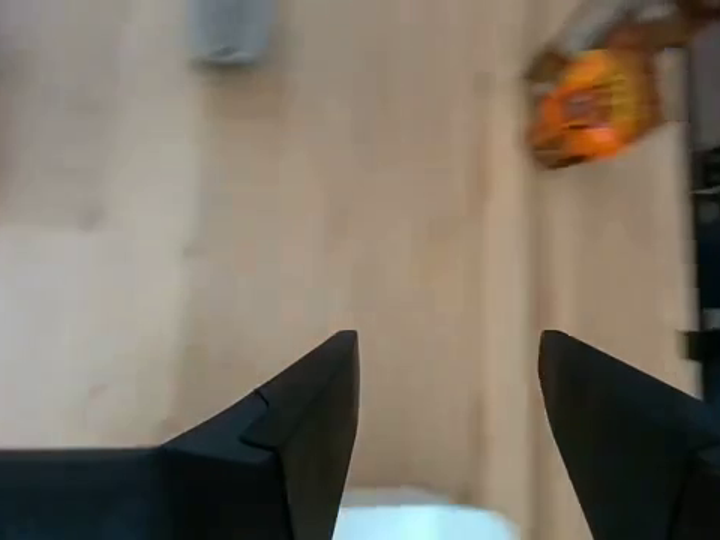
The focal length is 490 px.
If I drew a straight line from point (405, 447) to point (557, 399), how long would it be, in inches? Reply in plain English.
It's about 9.1 in.
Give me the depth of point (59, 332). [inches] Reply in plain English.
Close to 10.1 in.
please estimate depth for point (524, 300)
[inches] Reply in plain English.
The depth is 13.9 in.
